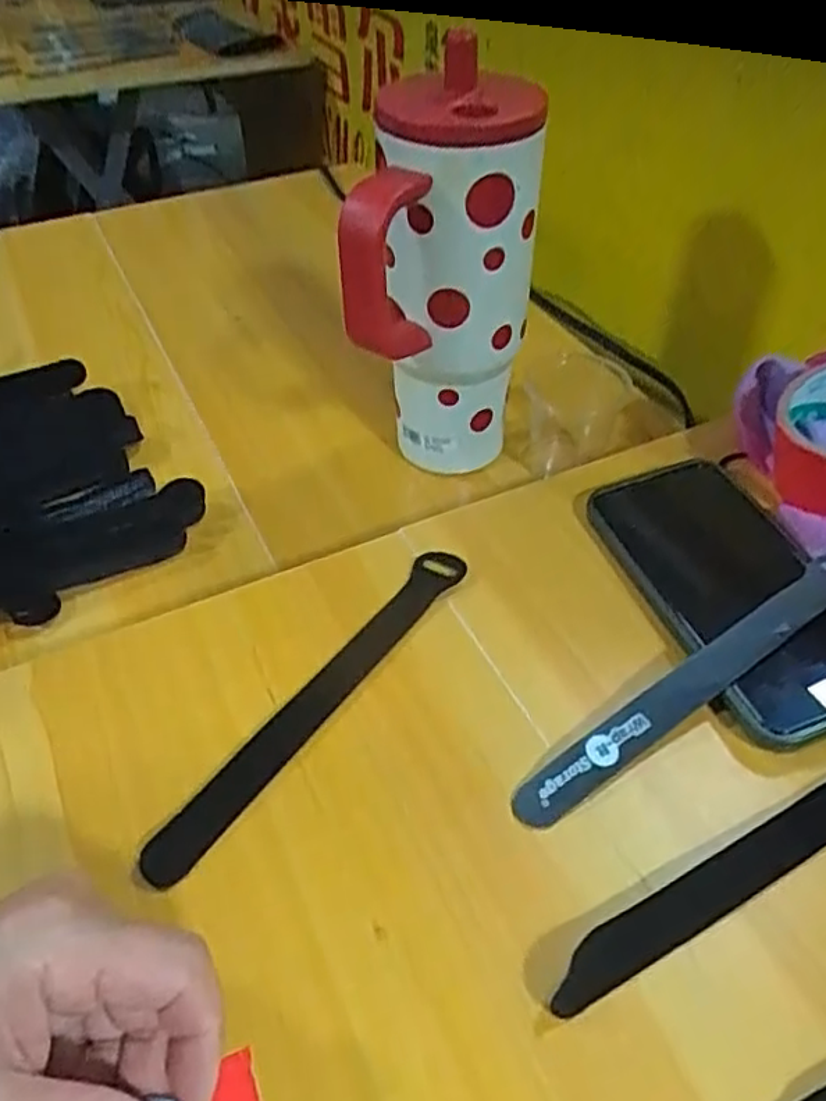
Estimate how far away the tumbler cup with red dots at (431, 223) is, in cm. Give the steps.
Edges: (459, 27), (417, 467)
Real span: about 24.5 cm
Span in pixels = sqrt((459 - 417)^2 + (467 - 27)^2) = 442 px
Focal length: about 810 px
Distance = focal length * real span / span in pixels = 810 * 24.5 / 442 = 44.9 cm
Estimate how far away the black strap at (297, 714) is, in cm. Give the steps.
Edges: (451, 553), (145, 883)
Real span: about 19.7 cm
Span in pixels = sqrt((451 - 145)^2 + (883 - 553)^2) = 450 px
Distance = focal length * real span / span in pixels = 810 * 19.7 / 450 = 35.5 cm
